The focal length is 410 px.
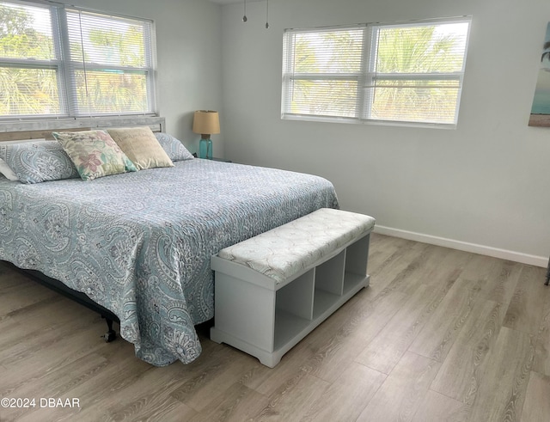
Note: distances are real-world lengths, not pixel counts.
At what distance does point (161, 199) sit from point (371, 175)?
2.37 metres

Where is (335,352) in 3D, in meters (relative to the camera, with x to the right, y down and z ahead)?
(0.32, 0.76, 2.20)

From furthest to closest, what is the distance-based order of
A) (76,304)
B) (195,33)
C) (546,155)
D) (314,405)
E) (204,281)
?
1. (195,33)
2. (546,155)
3. (76,304)
4. (204,281)
5. (314,405)

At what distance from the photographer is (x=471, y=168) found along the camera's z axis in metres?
3.57

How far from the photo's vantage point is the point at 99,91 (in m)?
3.82

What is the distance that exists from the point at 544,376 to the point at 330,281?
1.24m

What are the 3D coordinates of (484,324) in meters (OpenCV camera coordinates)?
(1.28, 0.69, 2.51)

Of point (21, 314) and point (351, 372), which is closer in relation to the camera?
point (351, 372)

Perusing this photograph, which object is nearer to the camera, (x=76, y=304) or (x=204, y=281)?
(x=204, y=281)

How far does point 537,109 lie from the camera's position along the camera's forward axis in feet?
10.5

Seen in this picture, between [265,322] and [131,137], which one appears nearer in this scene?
[265,322]

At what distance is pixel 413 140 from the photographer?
12.5ft

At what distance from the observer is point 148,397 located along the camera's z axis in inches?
71.5

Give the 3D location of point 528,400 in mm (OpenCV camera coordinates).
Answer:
(1160, 864, 1875)

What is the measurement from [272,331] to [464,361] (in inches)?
40.3

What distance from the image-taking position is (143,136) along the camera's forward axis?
3.53 metres

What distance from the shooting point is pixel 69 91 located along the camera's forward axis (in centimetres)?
357

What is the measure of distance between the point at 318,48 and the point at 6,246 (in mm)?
3282

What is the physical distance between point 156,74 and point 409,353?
3505 mm

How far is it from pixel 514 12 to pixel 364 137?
153 cm

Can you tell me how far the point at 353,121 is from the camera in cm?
412

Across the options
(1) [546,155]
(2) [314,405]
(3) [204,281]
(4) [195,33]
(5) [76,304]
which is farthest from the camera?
(4) [195,33]

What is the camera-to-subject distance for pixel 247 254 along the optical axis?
6.85 ft
